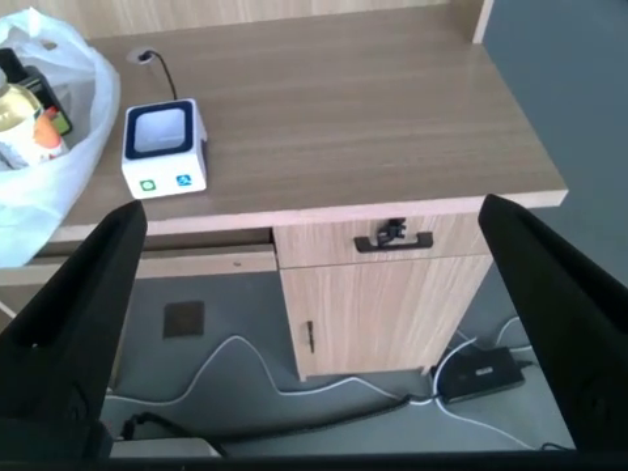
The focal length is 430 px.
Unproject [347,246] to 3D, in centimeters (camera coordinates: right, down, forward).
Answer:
(4.7, 1.6, 62.5)

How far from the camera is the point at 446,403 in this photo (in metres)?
1.134

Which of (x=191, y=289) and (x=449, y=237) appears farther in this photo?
(x=191, y=289)

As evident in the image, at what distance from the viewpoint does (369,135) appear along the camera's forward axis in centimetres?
60.5

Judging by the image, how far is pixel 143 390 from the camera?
3.528 ft

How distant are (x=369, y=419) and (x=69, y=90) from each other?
0.993m

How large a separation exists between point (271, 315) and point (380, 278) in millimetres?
571

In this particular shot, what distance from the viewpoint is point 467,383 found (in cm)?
115.1

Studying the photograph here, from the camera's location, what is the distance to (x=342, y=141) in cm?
59.9

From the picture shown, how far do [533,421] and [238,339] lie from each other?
0.781m

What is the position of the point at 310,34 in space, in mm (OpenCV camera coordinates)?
(-7, -358, 756)

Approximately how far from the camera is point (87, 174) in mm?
546

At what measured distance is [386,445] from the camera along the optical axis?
108.1cm

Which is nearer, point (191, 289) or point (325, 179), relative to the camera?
point (325, 179)

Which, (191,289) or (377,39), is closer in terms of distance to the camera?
(377,39)

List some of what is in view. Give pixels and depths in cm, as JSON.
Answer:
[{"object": "scanner", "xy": [164, 148], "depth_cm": 51.3}, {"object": "floor", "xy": [253, 380], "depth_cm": 113.3}]

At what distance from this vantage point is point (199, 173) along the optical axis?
52.6cm

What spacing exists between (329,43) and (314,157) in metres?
0.276
